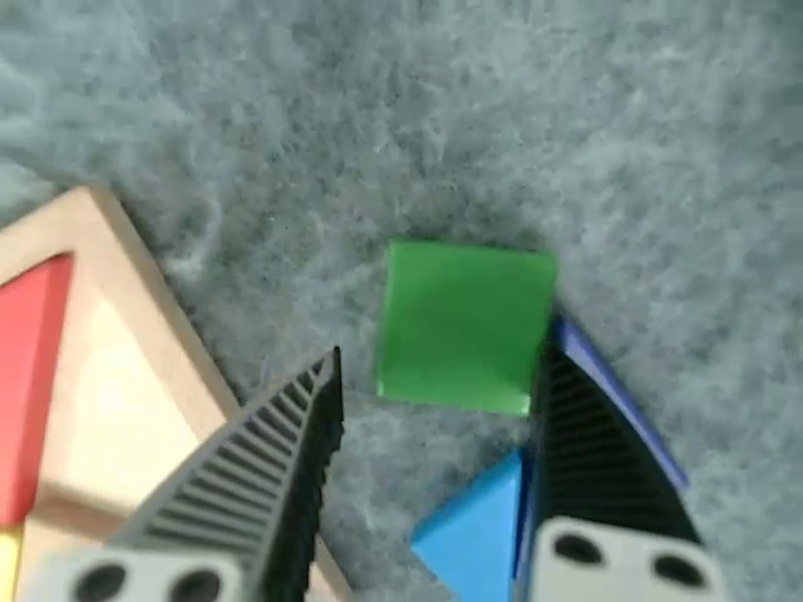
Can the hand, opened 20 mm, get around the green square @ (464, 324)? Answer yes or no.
No.
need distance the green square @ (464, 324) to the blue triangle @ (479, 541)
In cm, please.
5.2 cm.
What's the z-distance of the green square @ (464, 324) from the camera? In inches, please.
4.7 in.
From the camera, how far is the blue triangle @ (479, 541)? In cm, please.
13.2 cm.
